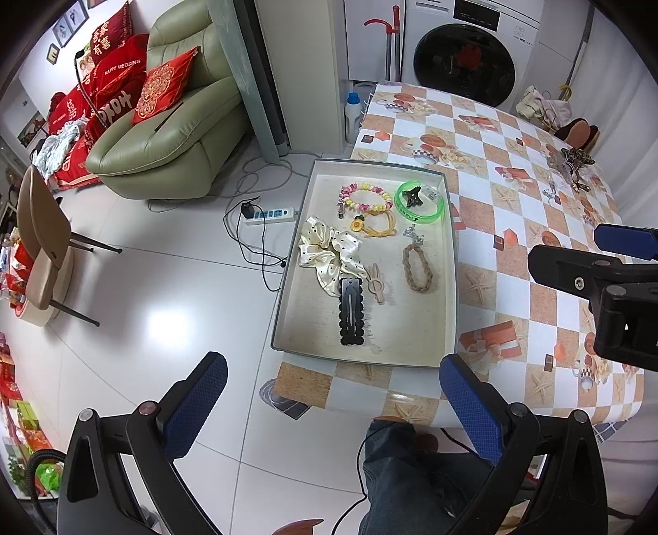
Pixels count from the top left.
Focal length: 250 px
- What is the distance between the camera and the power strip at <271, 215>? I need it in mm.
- 1035 millimetres
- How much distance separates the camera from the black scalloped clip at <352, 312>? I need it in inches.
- 11.9 inches
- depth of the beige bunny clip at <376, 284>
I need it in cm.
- 31.8 centimetres
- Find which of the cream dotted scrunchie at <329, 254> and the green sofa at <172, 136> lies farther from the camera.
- The green sofa
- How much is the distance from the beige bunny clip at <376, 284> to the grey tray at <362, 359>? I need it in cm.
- 9.5 centimetres
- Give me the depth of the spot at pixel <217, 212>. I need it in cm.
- 109.7 centimetres
